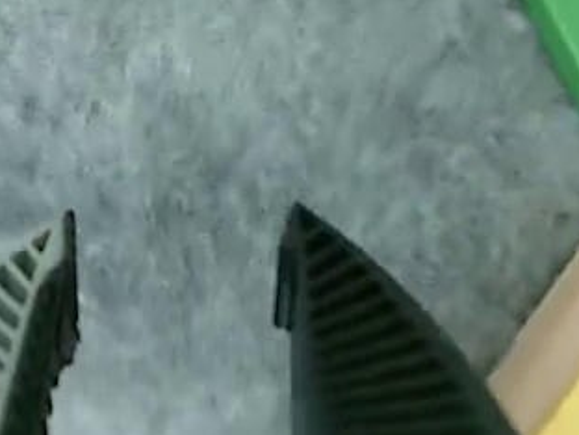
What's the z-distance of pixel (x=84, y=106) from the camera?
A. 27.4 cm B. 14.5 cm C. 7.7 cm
B
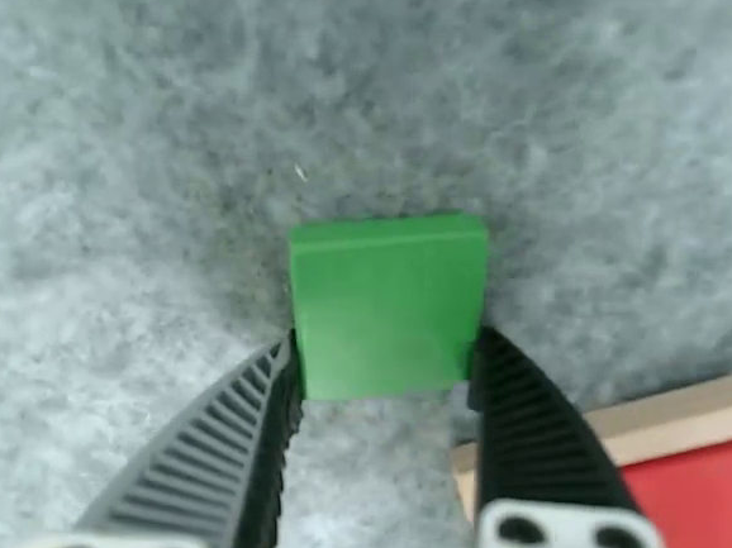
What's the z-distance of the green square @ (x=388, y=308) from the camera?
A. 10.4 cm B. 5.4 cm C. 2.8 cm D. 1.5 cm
A
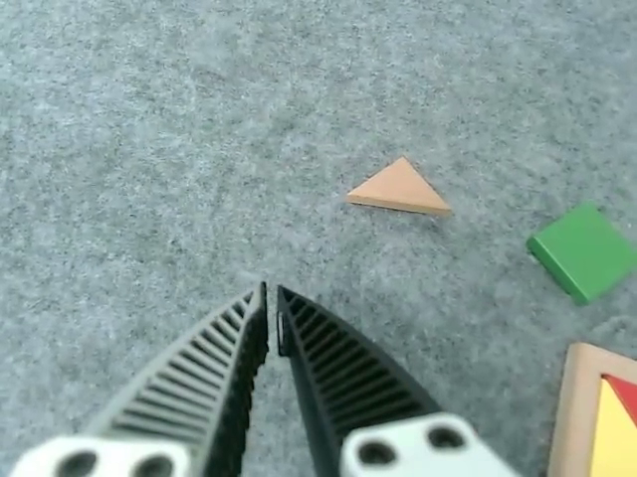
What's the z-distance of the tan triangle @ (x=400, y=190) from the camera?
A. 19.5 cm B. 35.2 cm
A
